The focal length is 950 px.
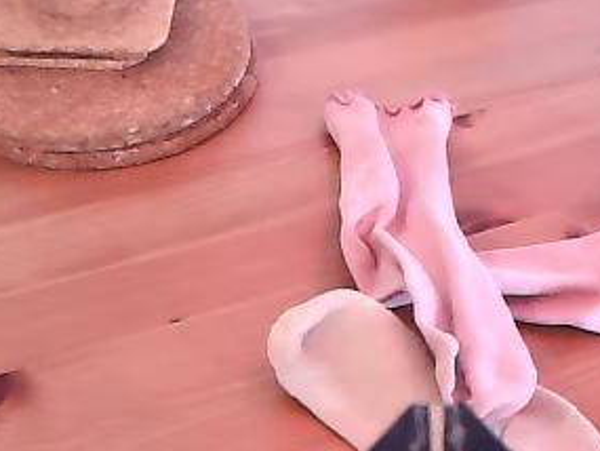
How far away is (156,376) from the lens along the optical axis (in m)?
0.426

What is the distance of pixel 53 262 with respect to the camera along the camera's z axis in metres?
0.476

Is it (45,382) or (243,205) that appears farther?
(243,205)

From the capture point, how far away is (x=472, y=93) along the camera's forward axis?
0.572 m

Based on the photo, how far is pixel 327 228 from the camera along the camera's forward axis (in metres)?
0.490

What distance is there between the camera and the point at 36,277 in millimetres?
469

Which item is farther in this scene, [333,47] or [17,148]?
[333,47]

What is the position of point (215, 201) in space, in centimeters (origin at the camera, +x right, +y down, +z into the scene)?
(-4.4, -1.3, 50.6)

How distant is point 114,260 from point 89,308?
32 millimetres

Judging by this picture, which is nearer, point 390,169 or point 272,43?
point 390,169

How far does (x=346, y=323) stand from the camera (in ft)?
1.337

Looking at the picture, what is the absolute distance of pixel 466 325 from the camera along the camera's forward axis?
15.53 inches

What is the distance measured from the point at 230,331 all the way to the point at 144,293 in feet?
0.156

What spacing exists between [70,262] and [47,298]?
24mm

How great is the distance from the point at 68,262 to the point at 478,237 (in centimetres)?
20.3

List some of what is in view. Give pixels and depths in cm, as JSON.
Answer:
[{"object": "counter", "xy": [137, 321], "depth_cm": 44.8}, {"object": "round mats", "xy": [142, 106], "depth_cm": 51.5}]

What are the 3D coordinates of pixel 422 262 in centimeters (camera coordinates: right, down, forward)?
(5.5, 1.7, 42.8)

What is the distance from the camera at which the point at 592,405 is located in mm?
407
